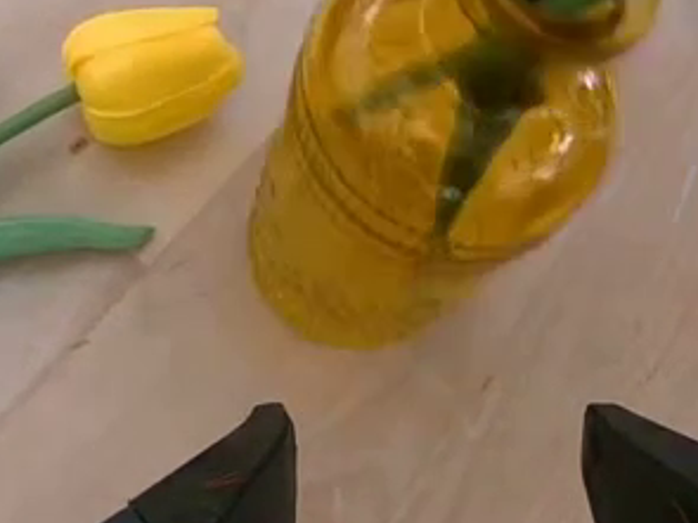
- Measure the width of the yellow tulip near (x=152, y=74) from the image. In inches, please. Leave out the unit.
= 1.7
